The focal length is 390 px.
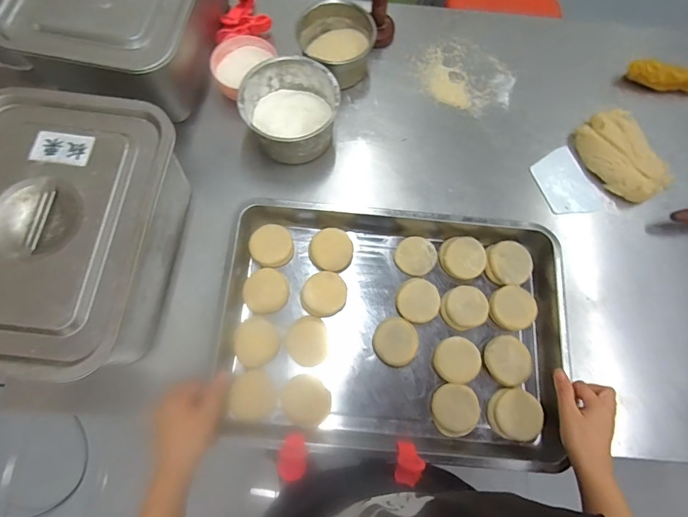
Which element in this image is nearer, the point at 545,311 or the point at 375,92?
the point at 545,311

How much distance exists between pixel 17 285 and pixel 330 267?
38.1cm

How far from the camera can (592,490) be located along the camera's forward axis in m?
0.445

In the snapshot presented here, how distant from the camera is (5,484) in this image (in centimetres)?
122.4

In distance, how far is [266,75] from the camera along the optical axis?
63.6 cm

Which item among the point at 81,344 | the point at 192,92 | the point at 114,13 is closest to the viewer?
the point at 81,344

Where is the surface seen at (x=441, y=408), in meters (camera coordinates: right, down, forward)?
(0.136, 0.208, 0.550)

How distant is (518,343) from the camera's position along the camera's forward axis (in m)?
0.571

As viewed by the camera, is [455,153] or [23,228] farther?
[455,153]

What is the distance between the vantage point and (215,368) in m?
0.534

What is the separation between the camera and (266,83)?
646 millimetres

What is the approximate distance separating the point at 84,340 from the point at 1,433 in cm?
117.1

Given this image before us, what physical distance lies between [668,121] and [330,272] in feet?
2.242

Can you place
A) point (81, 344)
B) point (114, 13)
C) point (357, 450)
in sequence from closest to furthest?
point (81, 344) < point (357, 450) < point (114, 13)

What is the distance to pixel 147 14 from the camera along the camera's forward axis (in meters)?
0.568

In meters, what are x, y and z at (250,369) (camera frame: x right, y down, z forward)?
(-0.130, 0.154, 0.547)

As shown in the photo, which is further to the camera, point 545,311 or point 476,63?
point 476,63

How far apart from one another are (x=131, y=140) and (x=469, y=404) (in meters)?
0.568

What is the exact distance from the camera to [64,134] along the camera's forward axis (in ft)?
1.636

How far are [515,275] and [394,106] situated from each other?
0.357 m

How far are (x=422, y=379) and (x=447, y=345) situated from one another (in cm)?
6.0

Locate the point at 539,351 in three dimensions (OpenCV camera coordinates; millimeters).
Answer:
(289, 138, 583)

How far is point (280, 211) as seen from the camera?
0.628 meters
